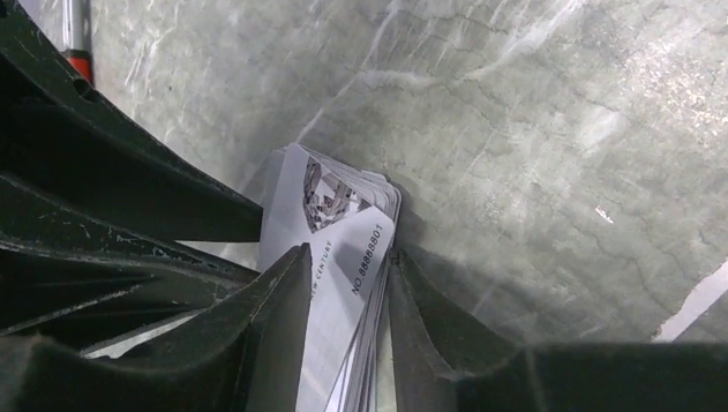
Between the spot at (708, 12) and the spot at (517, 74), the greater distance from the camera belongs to the spot at (517, 74).
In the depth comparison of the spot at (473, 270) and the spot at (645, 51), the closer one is the spot at (645, 51).
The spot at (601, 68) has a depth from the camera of 107 millimetres.
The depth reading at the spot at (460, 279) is 139 millimetres.
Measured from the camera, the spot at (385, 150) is 155 millimetres away.
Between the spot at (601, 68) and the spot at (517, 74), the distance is 20 millimetres.
